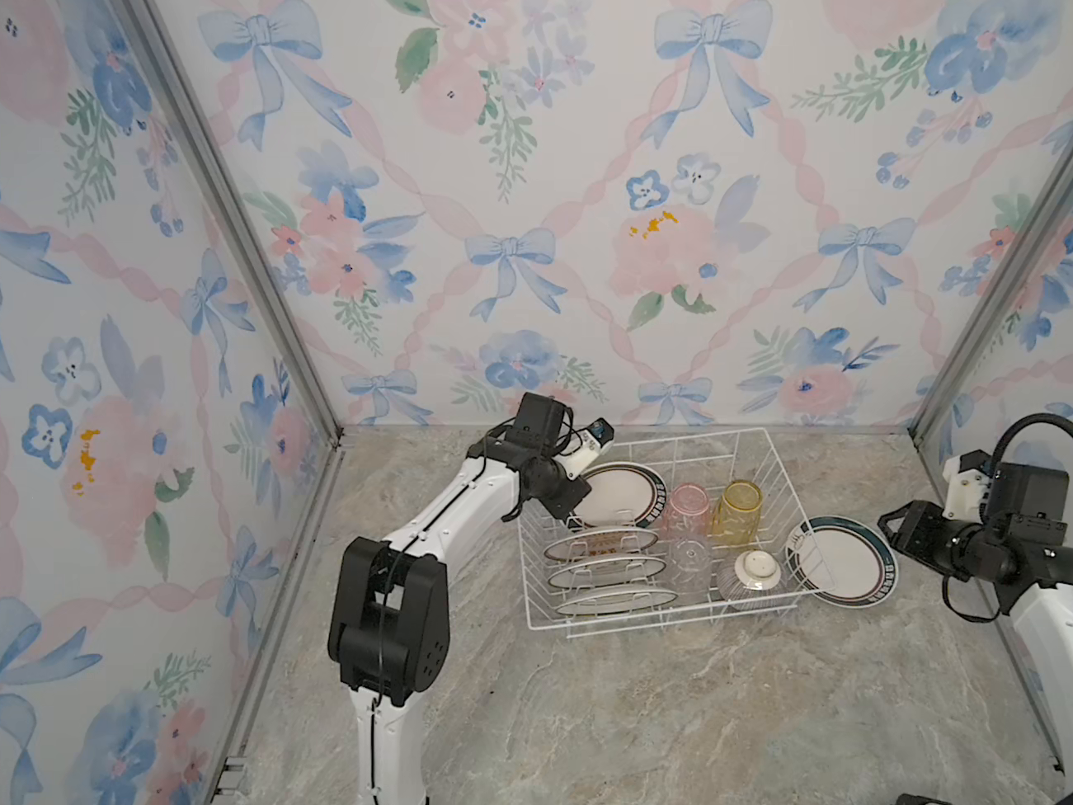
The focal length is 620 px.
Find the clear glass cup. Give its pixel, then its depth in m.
(555, 668), 0.921 m
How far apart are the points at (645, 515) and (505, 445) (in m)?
0.379
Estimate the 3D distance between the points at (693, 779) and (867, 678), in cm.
30.7
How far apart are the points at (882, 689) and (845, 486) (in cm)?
39.3
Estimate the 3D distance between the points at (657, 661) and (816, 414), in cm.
63.1
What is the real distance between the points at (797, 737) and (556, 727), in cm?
33.8
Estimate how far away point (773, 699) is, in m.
0.891
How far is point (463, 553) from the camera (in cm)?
61.3
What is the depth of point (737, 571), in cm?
95.2
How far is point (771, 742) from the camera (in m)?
0.853
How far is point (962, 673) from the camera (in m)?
0.918
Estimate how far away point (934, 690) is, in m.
0.900
